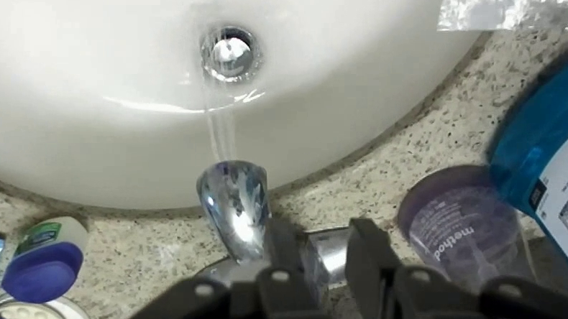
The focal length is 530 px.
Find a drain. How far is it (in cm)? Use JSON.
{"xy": [232, 57], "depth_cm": 44.4}
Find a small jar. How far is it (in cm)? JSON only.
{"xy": [40, 276], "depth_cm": 35.0}
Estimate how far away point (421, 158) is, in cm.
36.3
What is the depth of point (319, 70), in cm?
42.8
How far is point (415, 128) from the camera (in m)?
0.349
